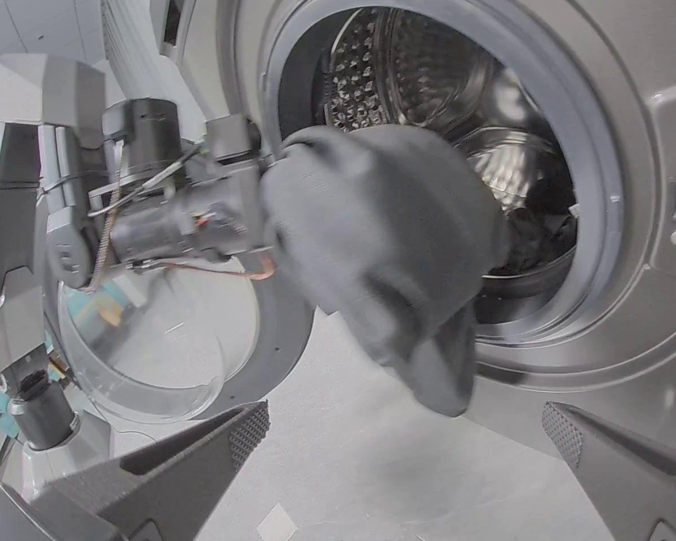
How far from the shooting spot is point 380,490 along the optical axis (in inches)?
18.81

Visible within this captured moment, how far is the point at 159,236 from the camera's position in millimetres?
193

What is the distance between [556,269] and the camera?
0.22 metres

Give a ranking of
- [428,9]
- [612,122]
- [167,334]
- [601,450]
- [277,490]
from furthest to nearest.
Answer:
[277,490], [167,334], [428,9], [612,122], [601,450]

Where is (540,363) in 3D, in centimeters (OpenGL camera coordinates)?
(18.2, -9.0, -22.3)

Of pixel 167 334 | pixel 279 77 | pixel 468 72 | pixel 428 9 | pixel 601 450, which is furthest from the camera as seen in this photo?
pixel 167 334

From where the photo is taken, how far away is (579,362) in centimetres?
18.2

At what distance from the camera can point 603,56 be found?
2.61 inches

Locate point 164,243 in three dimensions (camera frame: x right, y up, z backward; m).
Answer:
(-0.122, 0.017, -0.196)

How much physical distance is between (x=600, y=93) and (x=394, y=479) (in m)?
0.62

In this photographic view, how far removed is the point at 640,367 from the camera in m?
0.13

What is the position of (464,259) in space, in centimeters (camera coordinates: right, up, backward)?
(6.1, 0.5, -13.3)

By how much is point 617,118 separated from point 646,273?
8.6cm

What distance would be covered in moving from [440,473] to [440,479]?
1.0 centimetres

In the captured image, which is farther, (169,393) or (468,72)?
(169,393)

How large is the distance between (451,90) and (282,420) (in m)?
0.84

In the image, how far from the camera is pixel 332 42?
225 millimetres

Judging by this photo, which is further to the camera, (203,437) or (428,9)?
(428,9)

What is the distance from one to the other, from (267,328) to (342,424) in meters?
0.36

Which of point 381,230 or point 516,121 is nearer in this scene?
point 381,230

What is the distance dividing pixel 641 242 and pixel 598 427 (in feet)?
0.34

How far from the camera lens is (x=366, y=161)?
123 millimetres

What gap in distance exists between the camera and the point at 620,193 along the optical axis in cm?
9.1
